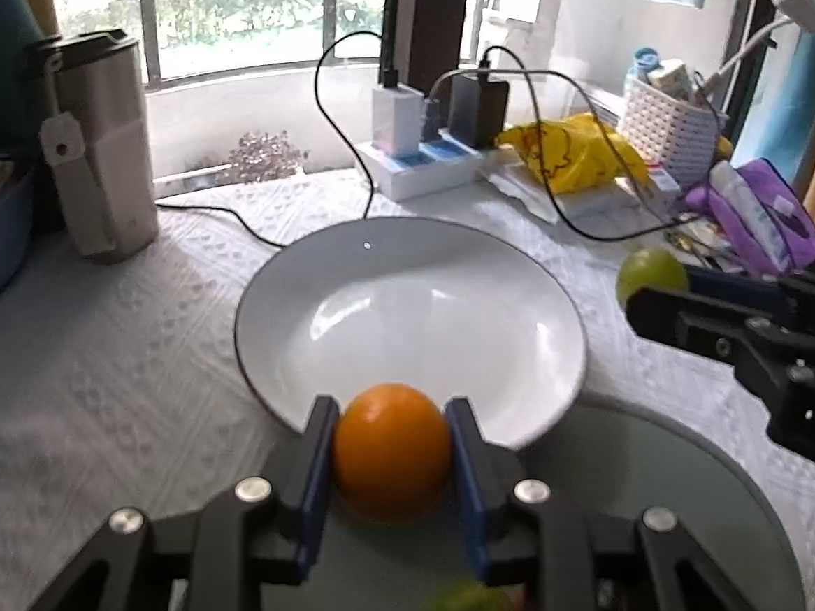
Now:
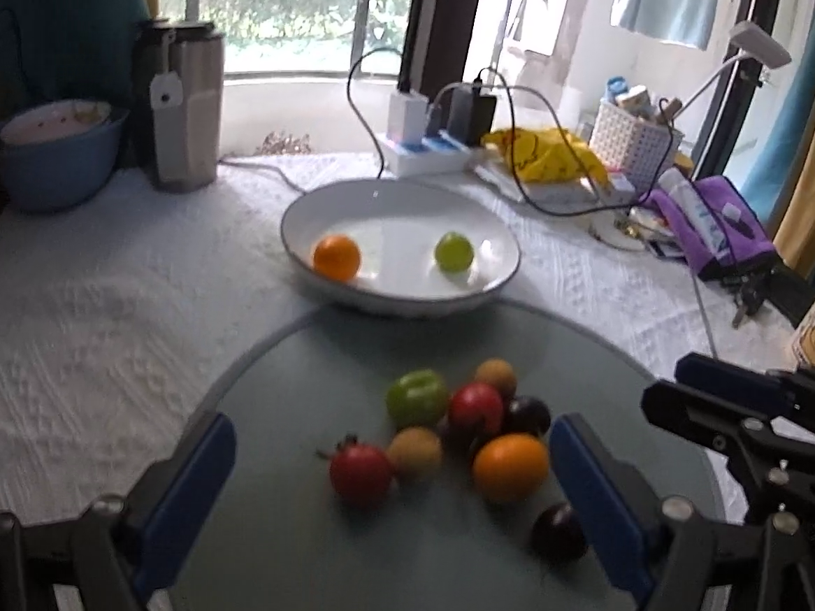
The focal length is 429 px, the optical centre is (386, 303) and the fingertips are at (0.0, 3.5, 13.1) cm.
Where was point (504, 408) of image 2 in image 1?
[593, 605]
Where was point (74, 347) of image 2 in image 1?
[5, 530]
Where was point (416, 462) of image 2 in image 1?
out of view
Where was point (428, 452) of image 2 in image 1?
out of view
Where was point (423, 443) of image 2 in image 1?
out of view
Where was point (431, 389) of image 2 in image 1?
out of view
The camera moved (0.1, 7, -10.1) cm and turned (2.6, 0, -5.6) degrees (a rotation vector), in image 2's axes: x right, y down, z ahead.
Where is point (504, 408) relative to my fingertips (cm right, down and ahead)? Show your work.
Same point in image 1: (593, 605)
Lens distortion: too large to triangulate
Depth: about 21.1 cm
Right of the camera: about 6.1 cm
Down from the camera: about 5.4 cm
Offset = (right, down, depth) - fingertips = (6.1, 5.4, 21.1) - (0.0, 3.5, 13.1) = (6.1, 1.9, 8.0) cm
If I closed now, would that point be between the fingertips? no
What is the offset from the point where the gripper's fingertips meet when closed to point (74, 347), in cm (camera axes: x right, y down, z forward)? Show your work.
Same point in image 1: (5, 530)
Lens distortion: too large to triangulate
Depth: about 21.7 cm
Right of the camera: about -19.7 cm
Down from the camera: about 2.7 cm
Offset = (right, down, depth) - fingertips = (-19.7, 2.7, 21.7) - (0.0, 3.5, 13.1) = (-19.7, -0.8, 8.6) cm
If I closed now, would that point be between the fingertips? no
